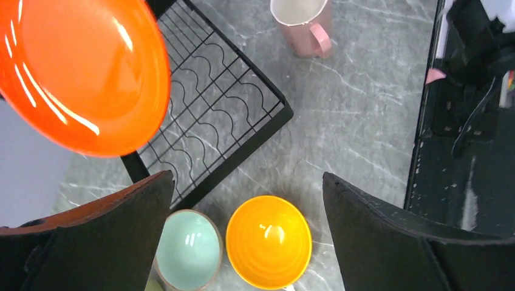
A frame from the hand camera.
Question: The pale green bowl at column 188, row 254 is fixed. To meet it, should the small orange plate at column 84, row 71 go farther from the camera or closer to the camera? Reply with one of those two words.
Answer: farther

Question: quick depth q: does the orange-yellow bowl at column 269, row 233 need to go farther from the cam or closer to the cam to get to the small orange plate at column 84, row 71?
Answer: closer

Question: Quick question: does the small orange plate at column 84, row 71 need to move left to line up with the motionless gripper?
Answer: no

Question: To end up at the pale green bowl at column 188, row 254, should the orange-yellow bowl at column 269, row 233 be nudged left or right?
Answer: left

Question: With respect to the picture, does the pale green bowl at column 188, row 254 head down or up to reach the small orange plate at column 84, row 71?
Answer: up

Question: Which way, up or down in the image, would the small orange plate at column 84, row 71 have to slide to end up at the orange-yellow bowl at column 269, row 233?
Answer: down

